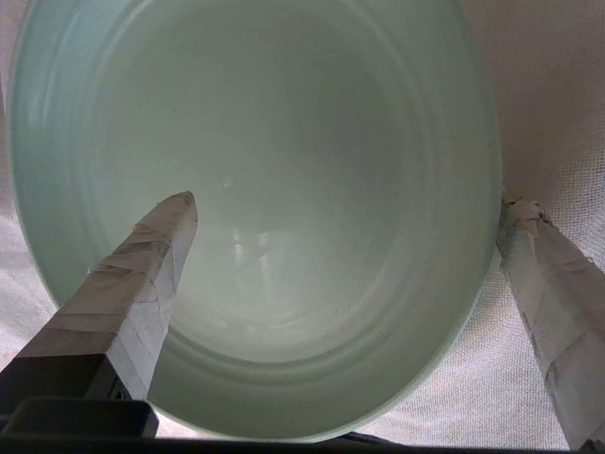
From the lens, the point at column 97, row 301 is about 8.5 cm away.
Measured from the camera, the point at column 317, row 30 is 13.0 cm away.
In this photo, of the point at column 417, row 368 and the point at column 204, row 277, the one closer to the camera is the point at column 417, row 368.
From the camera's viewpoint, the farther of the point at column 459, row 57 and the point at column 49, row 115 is the point at column 49, row 115.
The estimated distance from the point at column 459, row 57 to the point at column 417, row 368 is 9.3 cm.
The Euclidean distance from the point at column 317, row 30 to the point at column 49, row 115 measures 12.2 cm.
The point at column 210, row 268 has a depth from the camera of 16.4 cm.
